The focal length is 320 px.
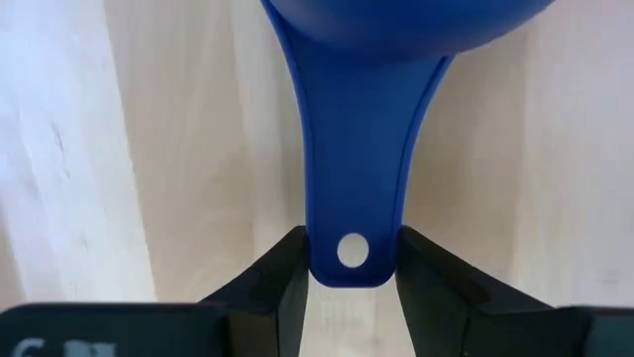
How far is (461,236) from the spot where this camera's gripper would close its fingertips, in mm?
43

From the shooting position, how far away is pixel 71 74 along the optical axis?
126 mm

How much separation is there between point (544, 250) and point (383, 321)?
0.065 metres

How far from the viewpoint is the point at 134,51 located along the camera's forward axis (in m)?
0.120

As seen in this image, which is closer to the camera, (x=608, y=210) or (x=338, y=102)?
(x=338, y=102)

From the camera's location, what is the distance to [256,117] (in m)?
0.119

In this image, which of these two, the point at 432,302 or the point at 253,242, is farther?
the point at 253,242

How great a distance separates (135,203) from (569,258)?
170 mm

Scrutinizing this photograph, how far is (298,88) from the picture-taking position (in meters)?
0.082

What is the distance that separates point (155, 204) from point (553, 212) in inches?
6.02

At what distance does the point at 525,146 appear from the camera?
10.7cm

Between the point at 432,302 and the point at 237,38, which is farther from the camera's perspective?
the point at 237,38

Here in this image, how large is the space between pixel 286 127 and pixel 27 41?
0.110 m

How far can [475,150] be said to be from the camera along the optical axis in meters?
0.110

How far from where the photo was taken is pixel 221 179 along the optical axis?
127 mm

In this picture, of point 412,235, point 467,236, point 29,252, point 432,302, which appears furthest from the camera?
point 29,252

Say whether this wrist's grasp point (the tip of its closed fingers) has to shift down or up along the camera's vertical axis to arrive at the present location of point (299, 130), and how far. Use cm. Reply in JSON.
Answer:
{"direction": "up", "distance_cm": 3.8}

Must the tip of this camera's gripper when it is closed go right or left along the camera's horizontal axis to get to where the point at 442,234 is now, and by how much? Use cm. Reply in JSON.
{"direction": "right", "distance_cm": 3.5}

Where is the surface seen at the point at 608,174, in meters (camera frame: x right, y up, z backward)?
(0.096, 0.003, -0.105)

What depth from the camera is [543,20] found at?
9.8 centimetres

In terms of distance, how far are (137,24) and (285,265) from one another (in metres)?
0.107

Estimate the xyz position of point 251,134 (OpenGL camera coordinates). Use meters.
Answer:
(-0.026, 0.018, -0.121)

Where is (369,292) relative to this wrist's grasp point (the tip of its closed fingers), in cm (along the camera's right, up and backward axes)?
(1.0, -2.5, -1.8)

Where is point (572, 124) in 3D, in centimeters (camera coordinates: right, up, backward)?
(8.2, 1.9, -10.3)

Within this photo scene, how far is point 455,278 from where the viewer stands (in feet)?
0.224

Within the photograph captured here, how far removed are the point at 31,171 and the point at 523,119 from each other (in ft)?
0.650

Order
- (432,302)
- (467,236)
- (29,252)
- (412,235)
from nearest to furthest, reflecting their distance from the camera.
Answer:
(432,302) < (412,235) < (467,236) < (29,252)
